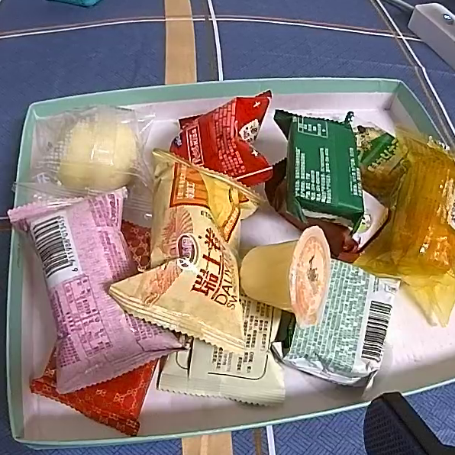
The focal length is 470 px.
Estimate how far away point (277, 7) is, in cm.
42.9
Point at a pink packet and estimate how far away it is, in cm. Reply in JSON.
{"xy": [104, 343], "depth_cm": 21.2}
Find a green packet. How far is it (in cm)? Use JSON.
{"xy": [341, 350], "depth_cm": 22.1}
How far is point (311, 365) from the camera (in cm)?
22.7
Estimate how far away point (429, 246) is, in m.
0.232
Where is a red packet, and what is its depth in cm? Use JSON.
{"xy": [218, 139], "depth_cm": 26.9}
